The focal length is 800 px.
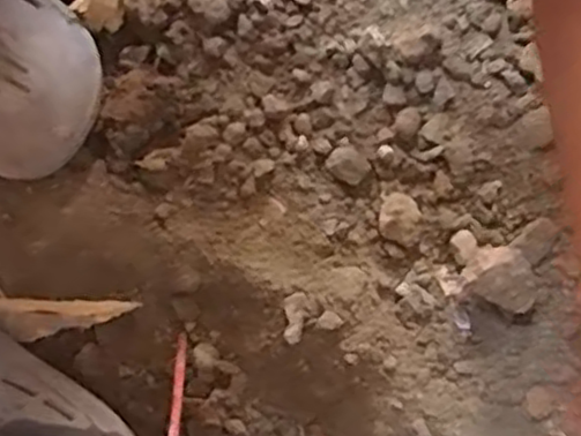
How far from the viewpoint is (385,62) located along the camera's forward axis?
51.5cm

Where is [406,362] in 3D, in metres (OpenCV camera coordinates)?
(0.072, 0.090, 0.495)

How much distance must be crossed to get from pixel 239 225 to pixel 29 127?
0.475ft

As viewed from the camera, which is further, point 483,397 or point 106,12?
point 106,12

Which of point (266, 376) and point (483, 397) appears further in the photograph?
point (266, 376)

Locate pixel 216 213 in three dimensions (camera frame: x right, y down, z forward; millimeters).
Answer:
(-49, -3, 539)

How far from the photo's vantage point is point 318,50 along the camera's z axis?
21.00 inches

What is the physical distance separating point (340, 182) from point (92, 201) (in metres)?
0.166

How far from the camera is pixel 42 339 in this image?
0.556 m

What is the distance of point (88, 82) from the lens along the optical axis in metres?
0.530

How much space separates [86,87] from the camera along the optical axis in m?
0.526

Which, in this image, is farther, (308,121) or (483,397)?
(308,121)

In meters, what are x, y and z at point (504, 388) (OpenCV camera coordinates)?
(0.132, 0.105, 0.487)

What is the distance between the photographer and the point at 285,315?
51.5cm

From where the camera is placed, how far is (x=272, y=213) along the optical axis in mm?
535

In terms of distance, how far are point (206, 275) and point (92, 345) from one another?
9.4 centimetres

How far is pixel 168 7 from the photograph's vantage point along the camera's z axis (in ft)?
1.766

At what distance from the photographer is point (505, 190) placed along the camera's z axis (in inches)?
20.78

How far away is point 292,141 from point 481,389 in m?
0.202

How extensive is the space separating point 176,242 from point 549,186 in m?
0.247

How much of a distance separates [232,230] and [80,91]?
0.434ft
